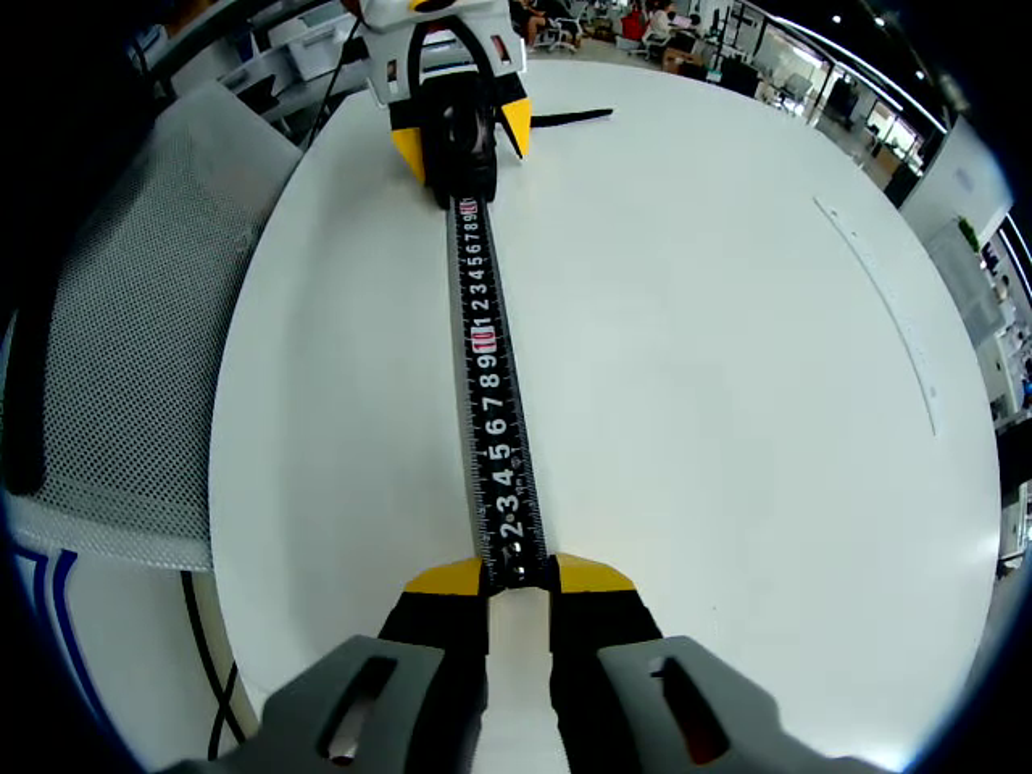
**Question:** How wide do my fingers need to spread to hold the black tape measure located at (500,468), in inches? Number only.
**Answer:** 0.9

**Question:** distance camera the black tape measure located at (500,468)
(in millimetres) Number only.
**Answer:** 128

